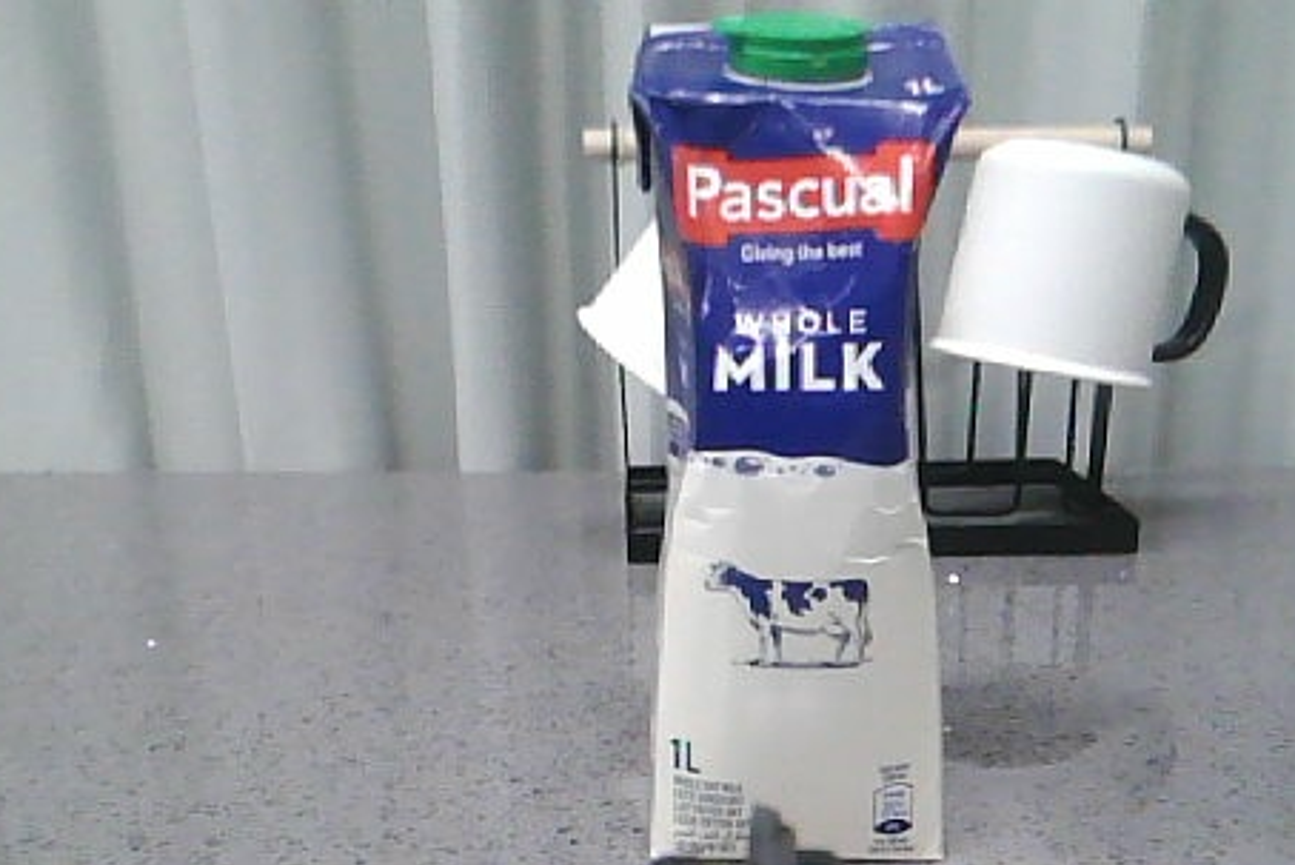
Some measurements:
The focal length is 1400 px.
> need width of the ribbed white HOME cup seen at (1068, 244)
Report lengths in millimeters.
Around 83 mm across.
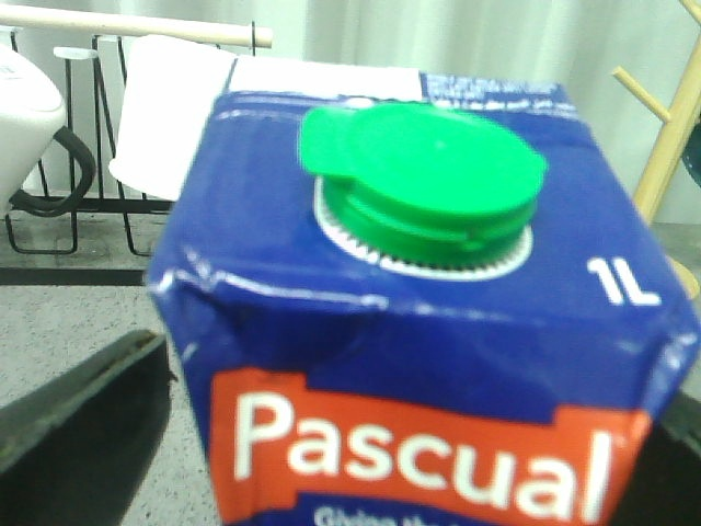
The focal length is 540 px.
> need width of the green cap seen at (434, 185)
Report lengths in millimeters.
Around 28 mm across.
